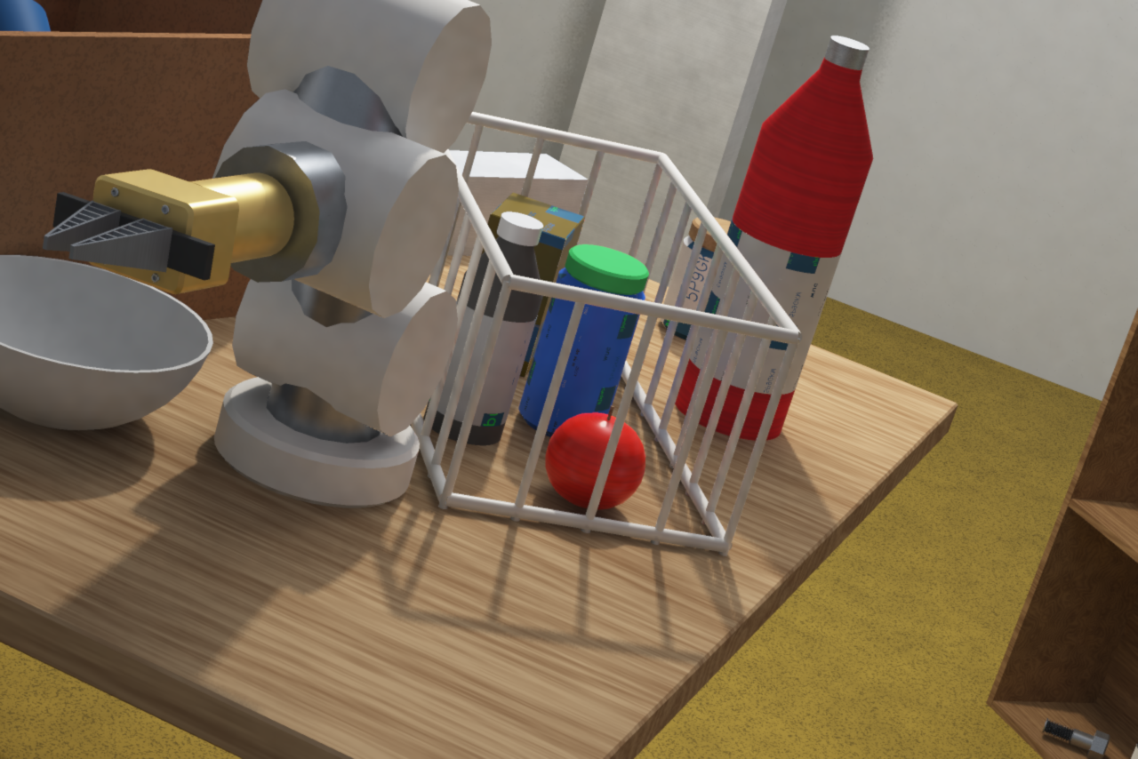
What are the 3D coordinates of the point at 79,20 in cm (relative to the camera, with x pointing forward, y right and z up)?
(204.8, -39.4, 28.9)

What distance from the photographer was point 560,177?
2.227m

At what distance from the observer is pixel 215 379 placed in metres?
1.780

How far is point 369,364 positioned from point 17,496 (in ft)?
0.763

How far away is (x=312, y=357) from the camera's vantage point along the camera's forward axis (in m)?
1.614

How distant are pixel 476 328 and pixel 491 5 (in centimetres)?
303.9

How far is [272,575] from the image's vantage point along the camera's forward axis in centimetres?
152.3

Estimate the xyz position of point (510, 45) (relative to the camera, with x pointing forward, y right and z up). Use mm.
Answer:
(4660, -107, 612)

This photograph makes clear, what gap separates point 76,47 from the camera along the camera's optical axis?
1.671m

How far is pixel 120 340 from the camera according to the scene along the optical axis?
172.0cm

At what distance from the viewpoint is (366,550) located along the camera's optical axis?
1591 millimetres

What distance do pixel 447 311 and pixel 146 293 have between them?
0.219 m

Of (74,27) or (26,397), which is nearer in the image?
(26,397)

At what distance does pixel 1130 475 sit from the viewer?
307.5 cm

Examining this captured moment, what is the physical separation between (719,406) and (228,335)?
36.6 cm

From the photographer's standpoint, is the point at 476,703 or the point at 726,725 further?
the point at 726,725

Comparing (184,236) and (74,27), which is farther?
(74,27)
